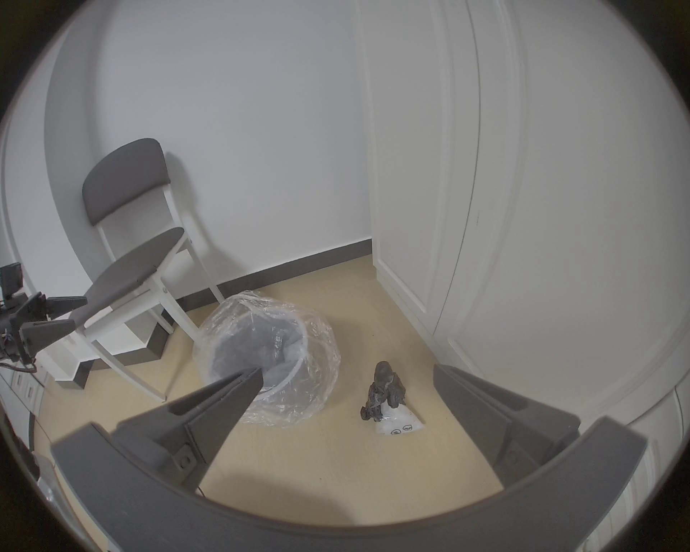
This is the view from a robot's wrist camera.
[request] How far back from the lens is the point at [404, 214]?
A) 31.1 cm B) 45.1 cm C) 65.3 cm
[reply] B
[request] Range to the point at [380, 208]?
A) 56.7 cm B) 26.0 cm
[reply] A
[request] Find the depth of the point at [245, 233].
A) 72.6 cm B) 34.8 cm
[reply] A
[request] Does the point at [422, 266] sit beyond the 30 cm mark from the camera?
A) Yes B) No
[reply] A
